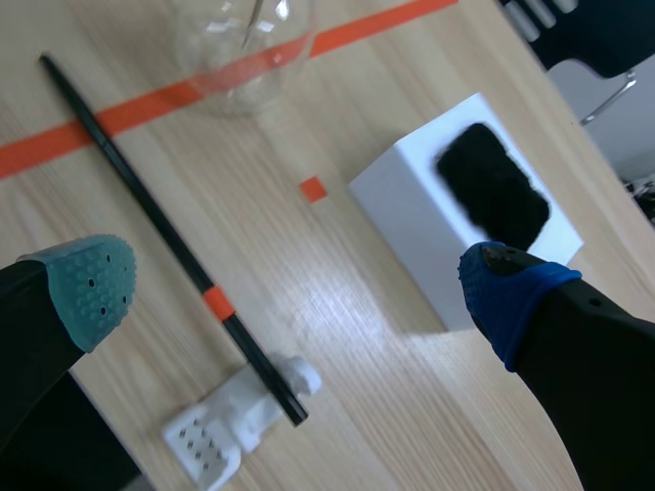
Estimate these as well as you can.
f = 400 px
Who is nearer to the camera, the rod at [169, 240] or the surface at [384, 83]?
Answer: rod at [169, 240]
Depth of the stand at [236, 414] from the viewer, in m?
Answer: 0.237
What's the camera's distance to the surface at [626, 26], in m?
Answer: 0.779
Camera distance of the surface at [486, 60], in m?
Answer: 0.474
